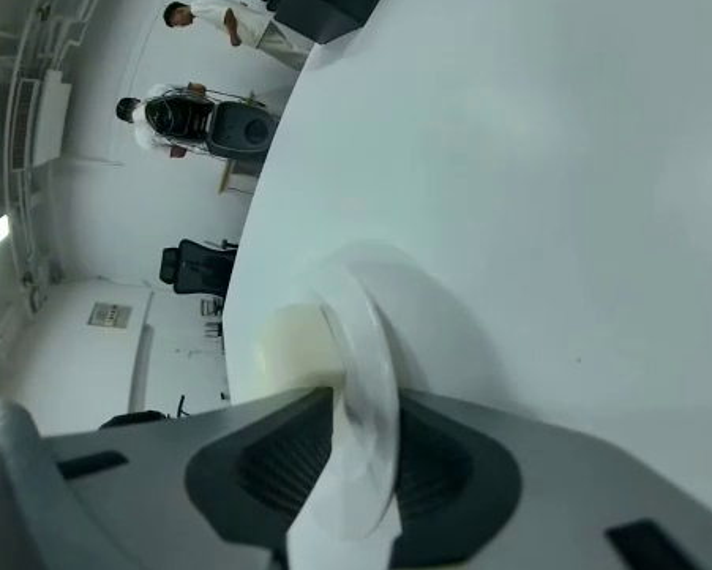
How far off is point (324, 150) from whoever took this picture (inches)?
approximately 7.0 in
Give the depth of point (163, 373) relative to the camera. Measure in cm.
approximately 211.6 cm
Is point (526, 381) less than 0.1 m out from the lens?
yes
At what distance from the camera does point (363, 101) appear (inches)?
approximately 5.6 in
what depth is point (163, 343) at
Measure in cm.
approximately 232.8 cm
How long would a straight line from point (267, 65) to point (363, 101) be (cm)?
approximately 308.6 cm
